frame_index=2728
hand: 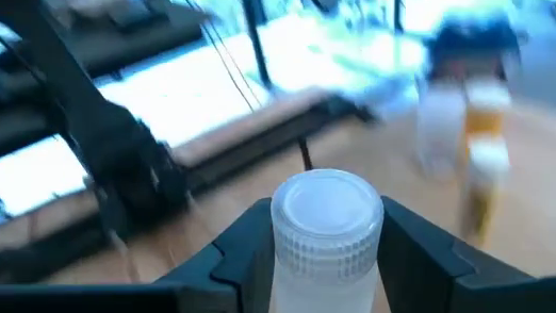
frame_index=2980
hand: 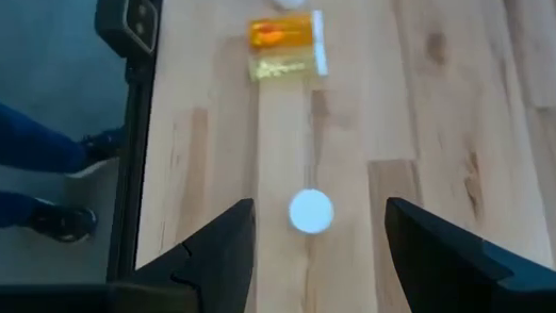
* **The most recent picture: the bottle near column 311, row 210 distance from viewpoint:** 21.0 cm.
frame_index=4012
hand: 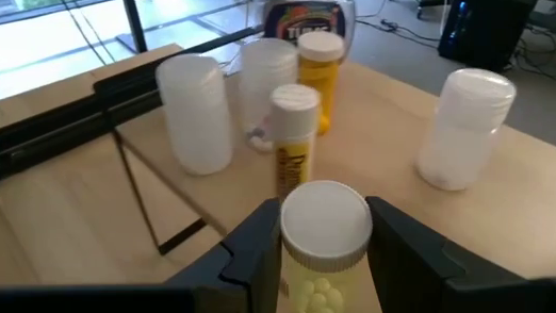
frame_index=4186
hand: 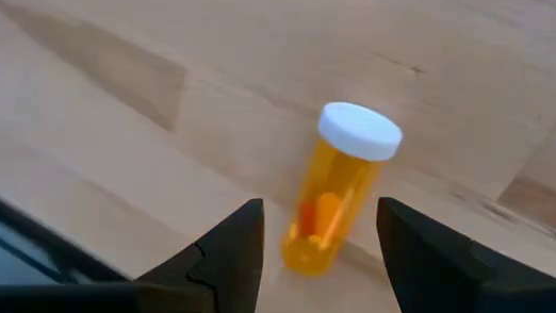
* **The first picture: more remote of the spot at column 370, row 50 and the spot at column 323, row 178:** The spot at column 370, row 50.
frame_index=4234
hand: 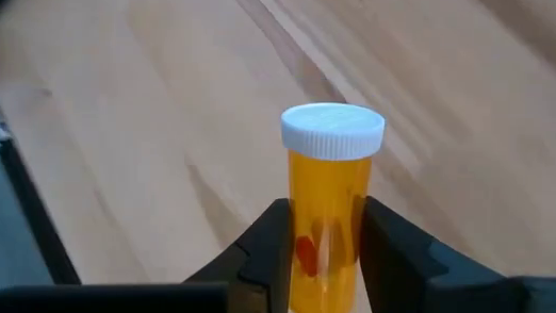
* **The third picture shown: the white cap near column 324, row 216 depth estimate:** 9.5 cm.
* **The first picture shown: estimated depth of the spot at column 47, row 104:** 39.3 cm.
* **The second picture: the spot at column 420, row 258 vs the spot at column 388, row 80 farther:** The spot at column 388, row 80.
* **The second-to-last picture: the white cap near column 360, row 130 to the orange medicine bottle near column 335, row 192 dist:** 2.7 cm.
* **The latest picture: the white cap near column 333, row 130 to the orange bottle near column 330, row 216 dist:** 2.3 cm.
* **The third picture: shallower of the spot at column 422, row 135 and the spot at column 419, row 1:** The spot at column 422, row 135.
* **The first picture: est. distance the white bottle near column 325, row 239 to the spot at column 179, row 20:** 85.2 cm.
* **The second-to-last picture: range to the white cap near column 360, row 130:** 10.9 cm.
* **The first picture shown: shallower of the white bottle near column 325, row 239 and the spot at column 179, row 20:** The white bottle near column 325, row 239.
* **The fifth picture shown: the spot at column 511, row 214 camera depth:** 16.6 cm.
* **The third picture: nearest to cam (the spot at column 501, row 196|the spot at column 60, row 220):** The spot at column 501, row 196.
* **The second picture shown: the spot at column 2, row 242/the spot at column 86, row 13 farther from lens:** The spot at column 86, row 13.
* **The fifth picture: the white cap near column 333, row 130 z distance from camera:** 8.1 cm.
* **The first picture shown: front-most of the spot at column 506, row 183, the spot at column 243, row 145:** The spot at column 506, row 183.
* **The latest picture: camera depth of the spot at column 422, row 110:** 18.5 cm.
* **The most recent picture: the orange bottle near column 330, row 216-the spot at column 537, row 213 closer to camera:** The orange bottle near column 330, row 216.
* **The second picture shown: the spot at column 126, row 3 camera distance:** 27.0 cm.
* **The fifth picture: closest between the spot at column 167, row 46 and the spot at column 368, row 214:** The spot at column 368, row 214.
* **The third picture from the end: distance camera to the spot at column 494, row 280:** 5.7 cm.
